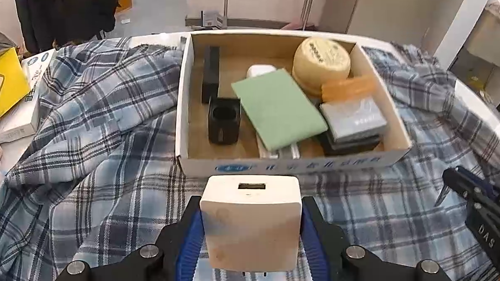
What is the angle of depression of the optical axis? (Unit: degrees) 58°.
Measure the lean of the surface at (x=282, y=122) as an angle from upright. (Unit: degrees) 83°.
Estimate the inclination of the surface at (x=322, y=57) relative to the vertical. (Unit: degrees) 87°.
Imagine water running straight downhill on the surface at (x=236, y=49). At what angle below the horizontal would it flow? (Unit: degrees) 77°.
